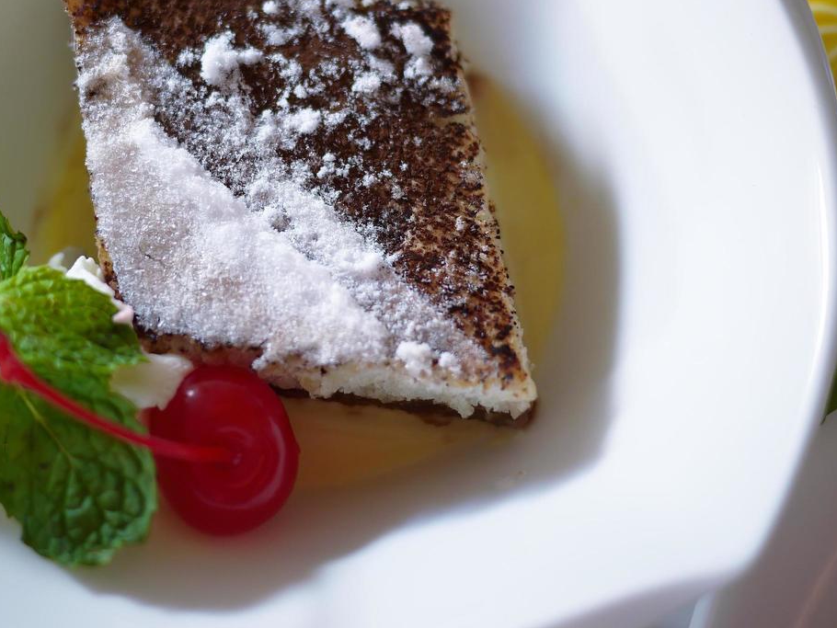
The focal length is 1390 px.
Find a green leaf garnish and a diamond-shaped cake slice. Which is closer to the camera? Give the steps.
Green leaf garnish: at (49, 442), depth ~ 18.5 cm
Diamond-shaped cake slice: at (292, 183), depth ~ 20.9 cm
Comparison: 18.5 < 20.9
Answer: green leaf garnish
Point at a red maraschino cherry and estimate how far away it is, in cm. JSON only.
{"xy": [195, 439], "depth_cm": 19.6}
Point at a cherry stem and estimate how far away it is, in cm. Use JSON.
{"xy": [85, 415], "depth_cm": 18.2}
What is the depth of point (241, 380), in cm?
20.1
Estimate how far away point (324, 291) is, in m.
0.200
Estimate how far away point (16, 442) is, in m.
0.186
